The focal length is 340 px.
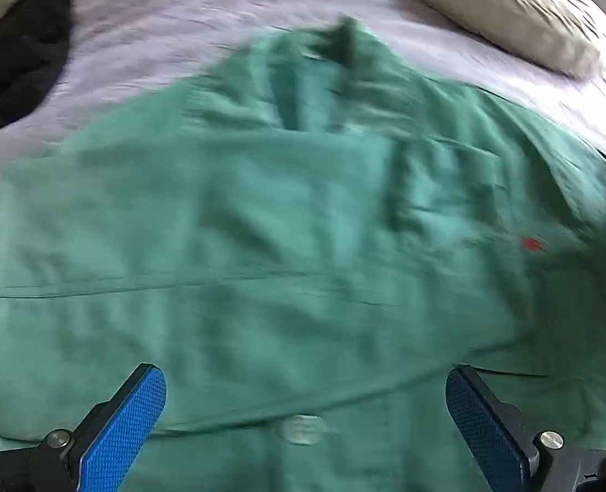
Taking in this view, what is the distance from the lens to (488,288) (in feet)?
0.698

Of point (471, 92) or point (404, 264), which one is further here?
point (471, 92)

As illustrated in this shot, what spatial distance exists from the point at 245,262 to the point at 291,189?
0.205 feet

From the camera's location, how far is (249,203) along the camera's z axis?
9.49 inches

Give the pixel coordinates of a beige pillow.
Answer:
(510,9)

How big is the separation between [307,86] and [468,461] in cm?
31.5

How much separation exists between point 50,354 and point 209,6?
495mm

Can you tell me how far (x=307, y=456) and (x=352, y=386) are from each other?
5.1 centimetres

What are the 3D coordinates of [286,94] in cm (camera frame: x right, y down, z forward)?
(-1.4, -13.3, 27.8)

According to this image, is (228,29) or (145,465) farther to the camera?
(228,29)

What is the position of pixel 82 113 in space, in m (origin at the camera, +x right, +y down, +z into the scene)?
(-0.264, -0.165, 0.326)

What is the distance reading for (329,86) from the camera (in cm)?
27.6

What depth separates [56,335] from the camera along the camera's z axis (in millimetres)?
191

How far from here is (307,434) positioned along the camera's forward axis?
0.586 feet

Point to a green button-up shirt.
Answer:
[246, 223]

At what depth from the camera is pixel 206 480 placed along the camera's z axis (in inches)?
6.13

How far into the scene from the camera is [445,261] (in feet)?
0.719

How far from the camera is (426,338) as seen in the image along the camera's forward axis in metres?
0.198

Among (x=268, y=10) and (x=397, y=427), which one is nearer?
(x=397, y=427)
